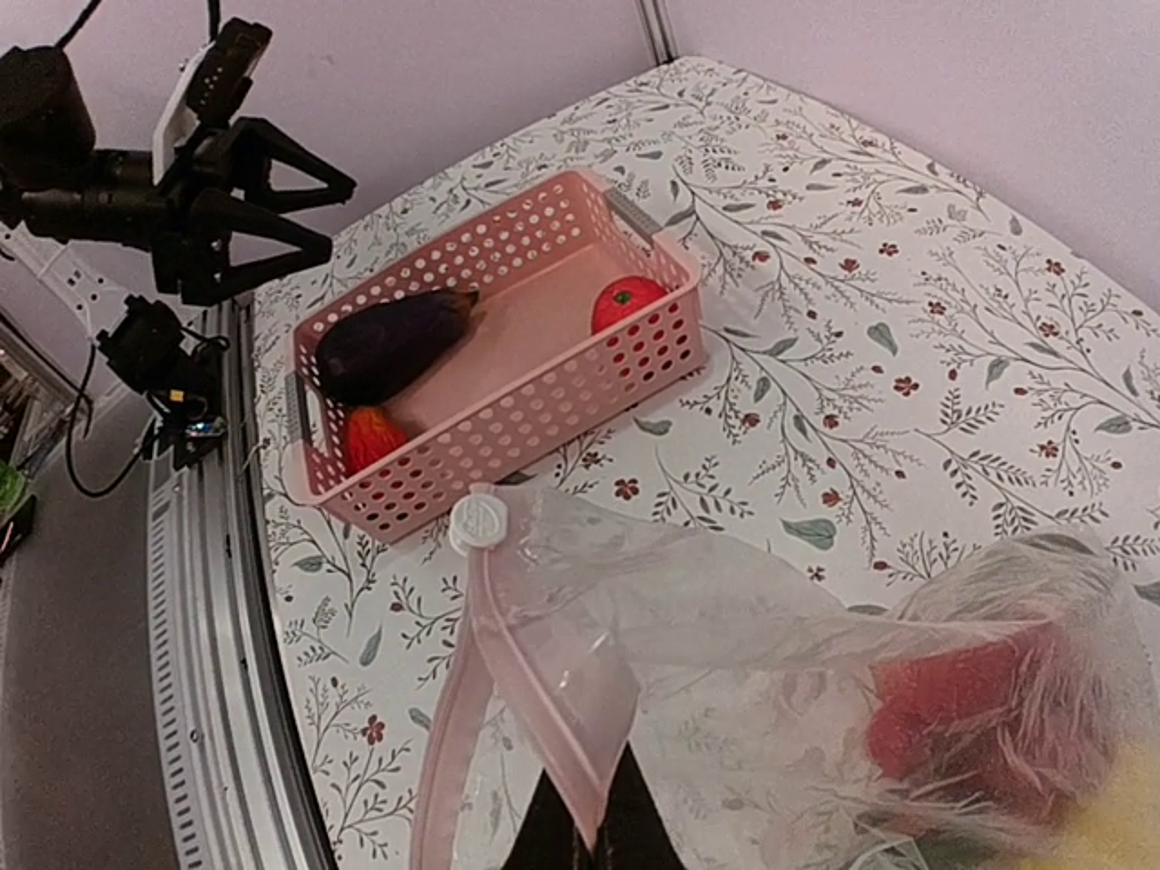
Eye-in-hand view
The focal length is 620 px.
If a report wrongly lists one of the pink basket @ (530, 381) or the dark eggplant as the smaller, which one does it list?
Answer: The pink basket.
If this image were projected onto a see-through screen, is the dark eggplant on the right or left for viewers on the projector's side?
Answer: Left.
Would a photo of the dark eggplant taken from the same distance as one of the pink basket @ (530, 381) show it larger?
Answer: No.
